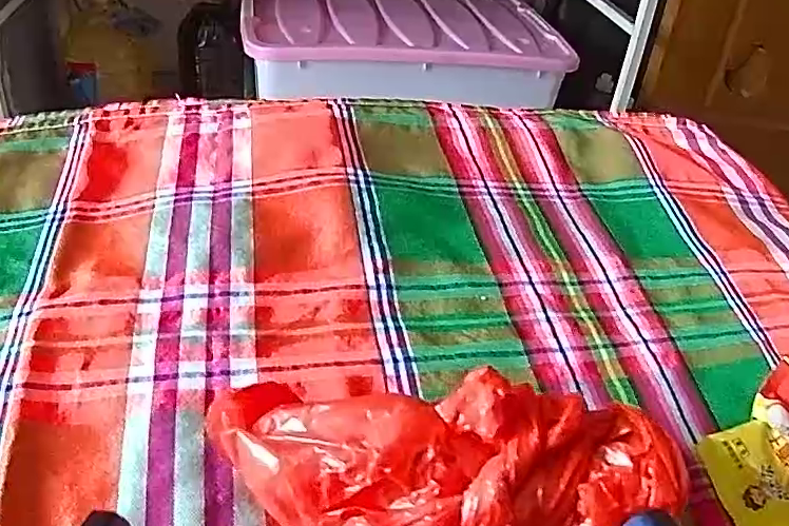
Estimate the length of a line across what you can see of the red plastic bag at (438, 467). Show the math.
Actual size ≈ 9.6 cm
Opposite edges: (272, 519), (634, 408)
Apparent size = sqrt((634 - 272)^2 + (519 - 408)^2) = 379 px
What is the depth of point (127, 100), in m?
1.100
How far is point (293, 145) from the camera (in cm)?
28.8
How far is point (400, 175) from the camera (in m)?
0.287
